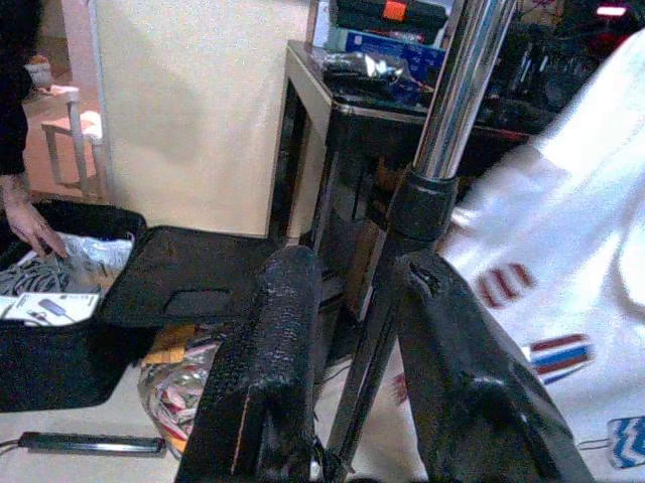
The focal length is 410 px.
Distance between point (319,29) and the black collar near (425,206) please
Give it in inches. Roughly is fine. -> My estimate is 40 in.
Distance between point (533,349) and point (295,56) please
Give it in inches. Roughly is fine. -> My estimate is 34 in.
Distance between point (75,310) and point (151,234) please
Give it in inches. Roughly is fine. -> My estimate is 13 in.
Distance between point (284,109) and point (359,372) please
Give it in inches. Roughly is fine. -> My estimate is 44 in.
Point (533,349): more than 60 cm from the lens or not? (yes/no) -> no
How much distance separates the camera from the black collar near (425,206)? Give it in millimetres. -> Estimated at 216 mm.
